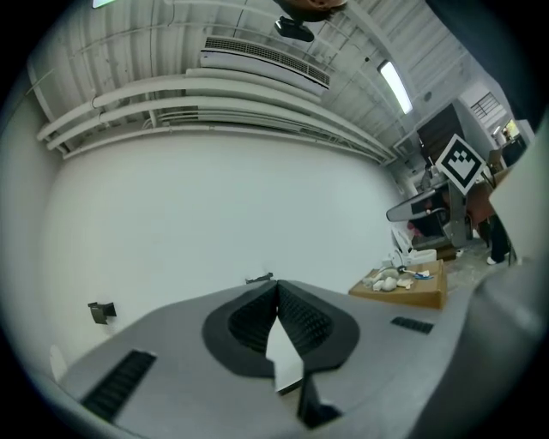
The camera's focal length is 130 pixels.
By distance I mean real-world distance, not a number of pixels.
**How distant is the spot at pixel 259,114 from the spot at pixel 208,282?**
155.4 cm

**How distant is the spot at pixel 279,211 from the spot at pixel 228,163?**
59.9 cm

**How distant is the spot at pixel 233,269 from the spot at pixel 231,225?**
30.1 cm

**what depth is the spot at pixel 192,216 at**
78.3 cm

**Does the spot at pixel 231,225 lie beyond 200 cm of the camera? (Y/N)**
N

